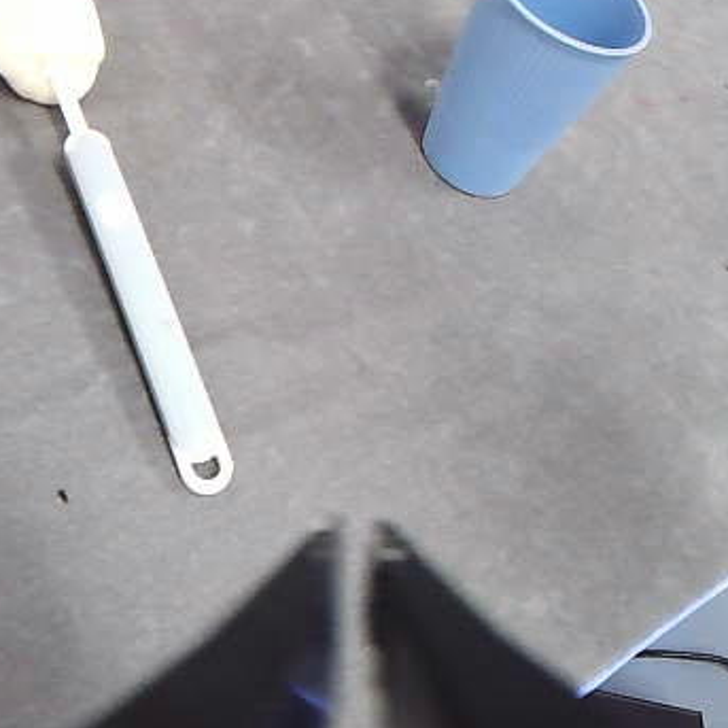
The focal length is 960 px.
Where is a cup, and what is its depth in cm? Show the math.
Pixel: (531, 62)
Edge pixels: (454, 43), (595, 97)
Size in the image = √((595 − 454)² + (97 − 43)²) = 151 px
Actual size ≈ 7.2 cm
Distance = focal length × actual size ÷ size in the image = 960 × 7.2 ÷ 151 = 45.8 cm
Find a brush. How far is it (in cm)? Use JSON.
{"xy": [139, 296], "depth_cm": 37.6}
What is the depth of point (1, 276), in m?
0.376
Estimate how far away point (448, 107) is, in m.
0.482
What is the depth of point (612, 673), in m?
0.378
